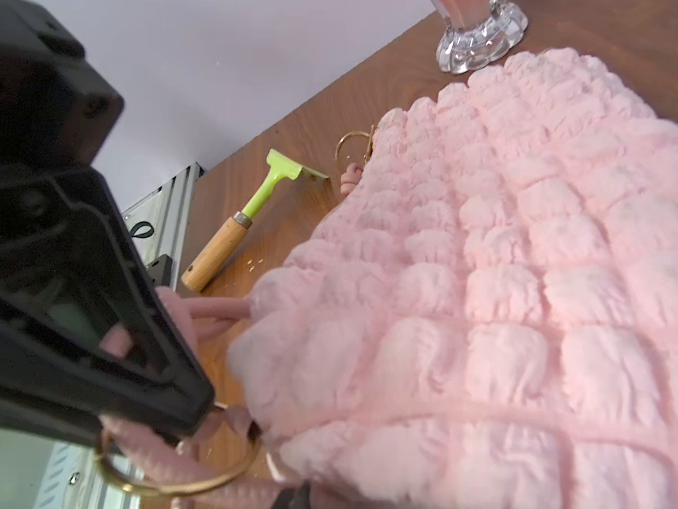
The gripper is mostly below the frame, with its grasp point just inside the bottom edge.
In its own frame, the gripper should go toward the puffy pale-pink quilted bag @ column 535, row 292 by 0.05 m to the right and 0.04 m up.
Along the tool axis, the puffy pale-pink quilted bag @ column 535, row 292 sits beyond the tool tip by 0.03 m.
